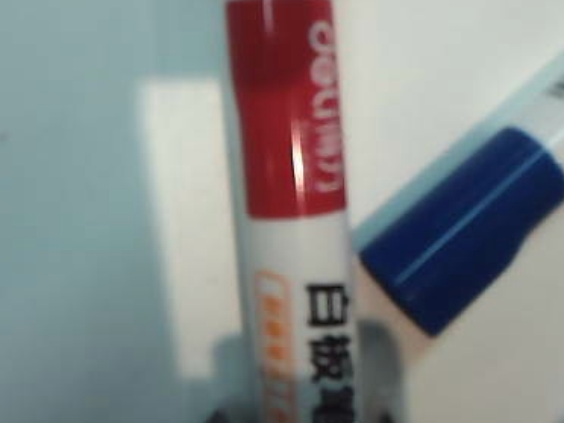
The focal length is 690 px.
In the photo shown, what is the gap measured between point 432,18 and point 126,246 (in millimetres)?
53

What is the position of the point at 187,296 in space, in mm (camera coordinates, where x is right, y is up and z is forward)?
(-13, -12, 98)

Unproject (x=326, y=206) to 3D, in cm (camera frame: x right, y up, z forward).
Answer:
(0.5, 0.1, 8.4)

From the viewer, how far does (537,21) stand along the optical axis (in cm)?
9.9

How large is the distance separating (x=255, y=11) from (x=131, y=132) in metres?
0.02

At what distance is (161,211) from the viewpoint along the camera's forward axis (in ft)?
0.31

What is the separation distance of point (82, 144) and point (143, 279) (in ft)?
0.06

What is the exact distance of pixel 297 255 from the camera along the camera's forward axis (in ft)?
0.28

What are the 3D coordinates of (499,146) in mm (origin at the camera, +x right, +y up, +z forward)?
(30, 9, 92)

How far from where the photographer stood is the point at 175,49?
9.1 cm

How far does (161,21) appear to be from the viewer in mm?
90

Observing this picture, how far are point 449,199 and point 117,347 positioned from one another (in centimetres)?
4.9

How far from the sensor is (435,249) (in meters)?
0.09

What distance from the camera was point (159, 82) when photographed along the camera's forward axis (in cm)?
9.2

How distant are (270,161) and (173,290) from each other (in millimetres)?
26

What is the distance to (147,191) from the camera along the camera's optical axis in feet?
0.31

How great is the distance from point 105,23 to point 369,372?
0.200 feet

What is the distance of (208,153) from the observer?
9.4 cm
